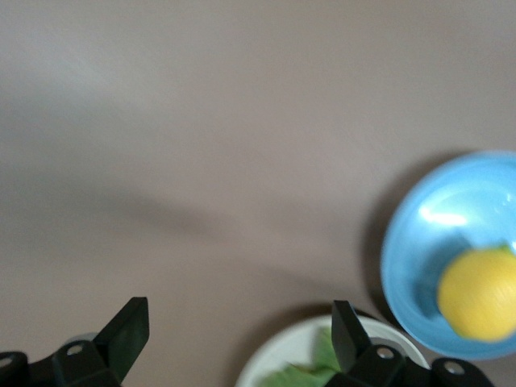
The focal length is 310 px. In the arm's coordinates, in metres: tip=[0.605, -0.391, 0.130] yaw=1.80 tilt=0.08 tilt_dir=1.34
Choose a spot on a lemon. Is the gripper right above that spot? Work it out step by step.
Lemon: at (477, 284)
Going straight down, the gripper lands at: (239, 245)
Gap right in the picture: about 0.200 m
Gap up in the picture: about -0.027 m
Picture right, in the arm's axes = (cos(yaw), sin(yaw)) = (cos(1.80), sin(1.80)) = (-0.227, 0.974)
Picture up, in the arm's axes = (-sin(yaw), cos(yaw)) = (-0.974, -0.227)
Move = gap right * picture right + gap up * picture up = 0.200 * (-0.227, 0.974) + (-0.027) * (-0.974, -0.227) = (-0.019, 0.201) m
Goal = tip + move = (0.605, -0.391) + (-0.019, 0.201) = (0.586, -0.190) m
Distance to move = sqrt((-0.019)^2 + 0.201^2) = 0.202 m
Lined up (within 0.02 m)? 0.202 >= 0.02, so no
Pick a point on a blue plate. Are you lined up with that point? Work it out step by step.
Blue plate: at (459, 209)
Going straight down, the gripper lands at: (239, 245)
Gap right in the picture: about 0.211 m
Gap up in the picture: about 0.030 m
Picture right, in the arm's axes = (cos(yaw), sin(yaw)) = (cos(1.80), sin(1.80)) = (-0.227, 0.974)
Picture up, in the arm's axes = (-sin(yaw), cos(yaw)) = (-0.974, -0.227)
Move = gap right * picture right + gap up * picture up = 0.211 * (-0.227, 0.974) + 0.030 * (-0.974, -0.227) = (-0.077, 0.199) m
Goal = tip + move = (0.605, -0.391) + (-0.077, 0.199) = (0.528, -0.192) m
Distance to move = sqrt((-0.077)^2 + 0.199^2) = 0.213 m
Lined up (within 0.02 m)? 0.213 >= 0.02, so no
